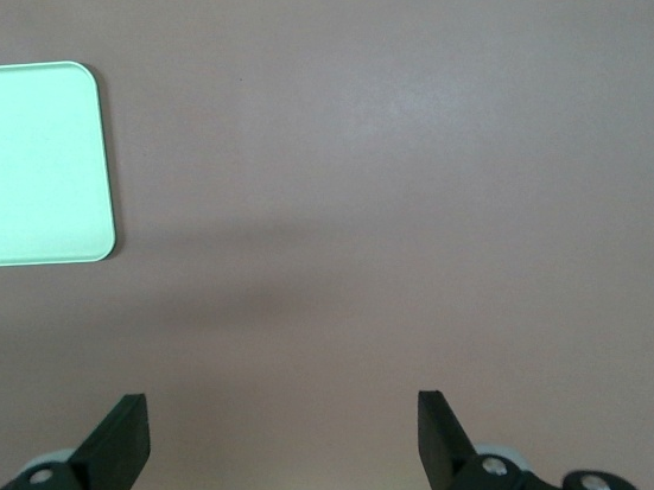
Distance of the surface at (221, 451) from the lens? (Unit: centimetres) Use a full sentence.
The surface at (221, 451) is at a depth of 68.1 cm.
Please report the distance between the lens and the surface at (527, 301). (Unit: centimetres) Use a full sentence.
The surface at (527, 301) is at a depth of 63.6 cm.
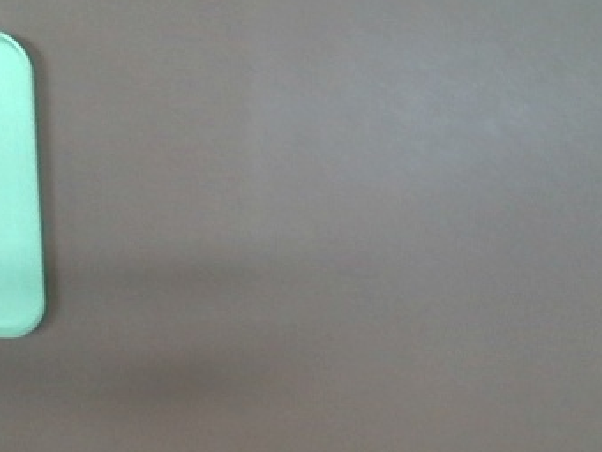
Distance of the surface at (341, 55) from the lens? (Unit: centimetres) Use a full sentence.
The surface at (341, 55) is at a depth of 57.8 cm.
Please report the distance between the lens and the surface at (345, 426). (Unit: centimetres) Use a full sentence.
The surface at (345, 426) is at a depth of 59.7 cm.
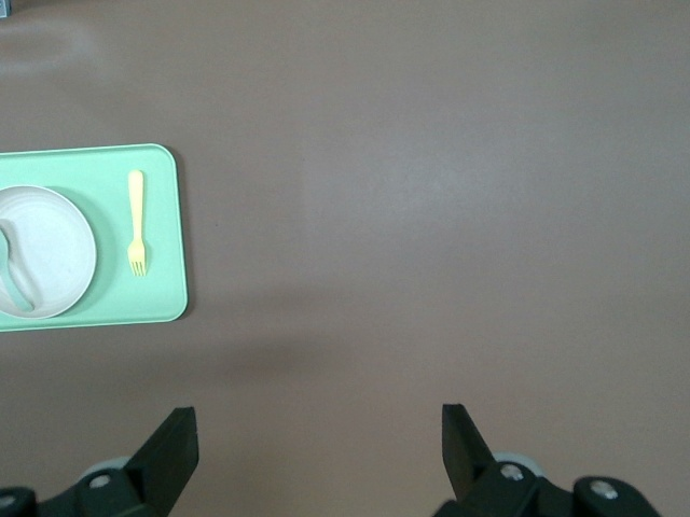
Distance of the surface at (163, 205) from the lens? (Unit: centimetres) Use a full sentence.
The surface at (163, 205) is at a depth of 62.0 cm.
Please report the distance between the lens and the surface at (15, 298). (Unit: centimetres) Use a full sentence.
The surface at (15, 298) is at a depth of 61.5 cm.
